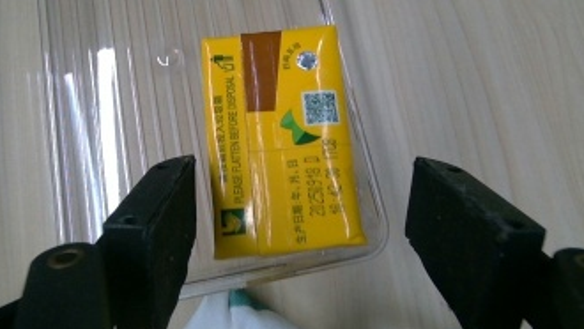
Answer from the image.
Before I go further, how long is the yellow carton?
6.1 centimetres, roughly.
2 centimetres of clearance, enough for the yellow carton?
no
